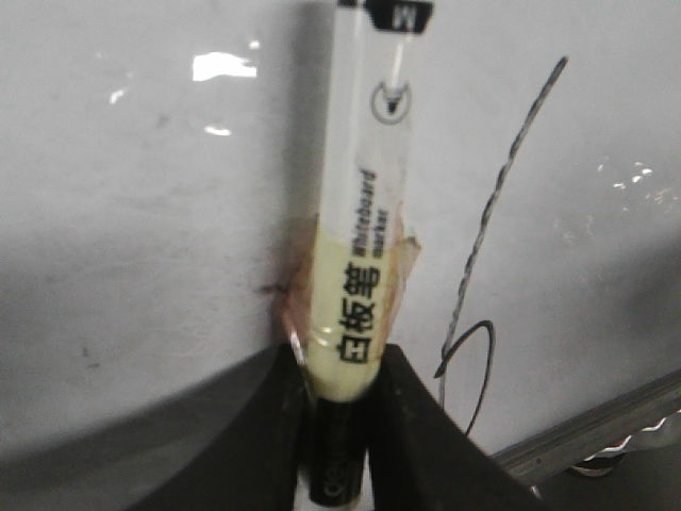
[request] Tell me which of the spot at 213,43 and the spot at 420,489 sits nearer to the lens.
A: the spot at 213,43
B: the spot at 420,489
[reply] B
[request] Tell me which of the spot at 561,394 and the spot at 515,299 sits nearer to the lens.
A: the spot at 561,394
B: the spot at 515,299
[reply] B
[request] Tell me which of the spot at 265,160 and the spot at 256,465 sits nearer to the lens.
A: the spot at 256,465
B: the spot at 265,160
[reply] A
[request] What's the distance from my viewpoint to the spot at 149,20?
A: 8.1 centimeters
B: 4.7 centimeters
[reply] A
